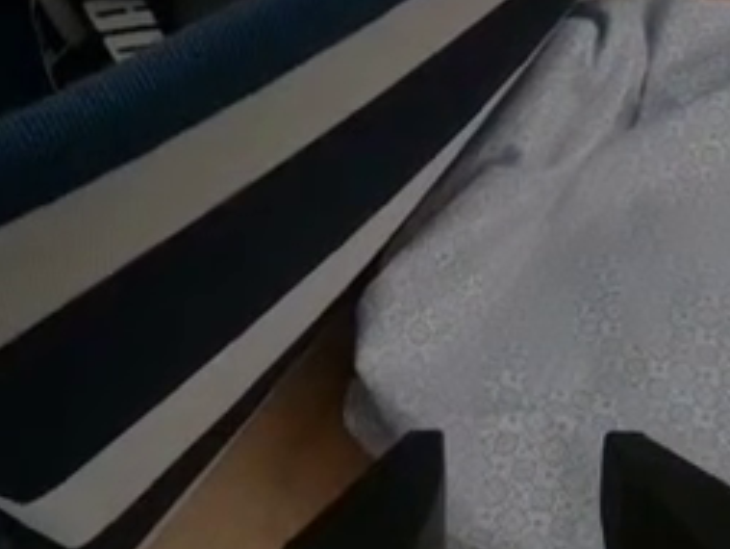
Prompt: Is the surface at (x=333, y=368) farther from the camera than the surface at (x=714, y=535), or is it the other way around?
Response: The surface at (x=333, y=368)

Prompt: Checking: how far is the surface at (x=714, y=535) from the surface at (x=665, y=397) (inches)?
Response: 8.4 inches

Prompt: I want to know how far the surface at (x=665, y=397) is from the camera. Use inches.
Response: 10.9 inches

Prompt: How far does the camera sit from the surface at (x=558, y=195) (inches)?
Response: 12.6 inches

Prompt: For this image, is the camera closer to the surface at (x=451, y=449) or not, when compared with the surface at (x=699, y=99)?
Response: Yep

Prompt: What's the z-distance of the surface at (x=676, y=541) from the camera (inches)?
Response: 3.0 inches

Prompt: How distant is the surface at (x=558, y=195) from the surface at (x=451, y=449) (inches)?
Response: 4.1 inches

